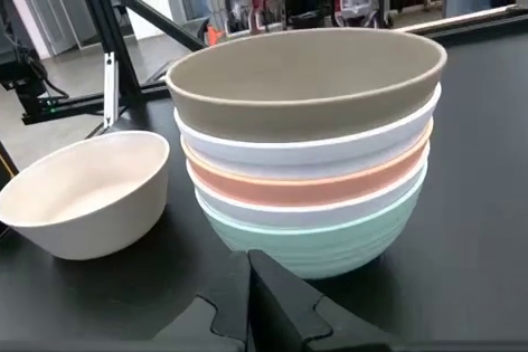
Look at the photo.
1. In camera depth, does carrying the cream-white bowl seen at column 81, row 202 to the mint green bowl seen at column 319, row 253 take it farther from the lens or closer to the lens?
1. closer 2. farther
1
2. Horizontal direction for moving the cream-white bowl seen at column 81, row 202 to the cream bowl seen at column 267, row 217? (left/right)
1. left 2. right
2
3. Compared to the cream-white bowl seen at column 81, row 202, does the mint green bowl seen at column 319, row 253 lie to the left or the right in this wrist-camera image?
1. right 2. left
1
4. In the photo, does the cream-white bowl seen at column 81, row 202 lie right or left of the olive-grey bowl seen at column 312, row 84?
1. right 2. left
2
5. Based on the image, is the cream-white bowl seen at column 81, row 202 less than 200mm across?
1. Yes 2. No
1
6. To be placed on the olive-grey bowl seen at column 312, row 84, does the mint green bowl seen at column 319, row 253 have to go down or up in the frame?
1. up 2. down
1
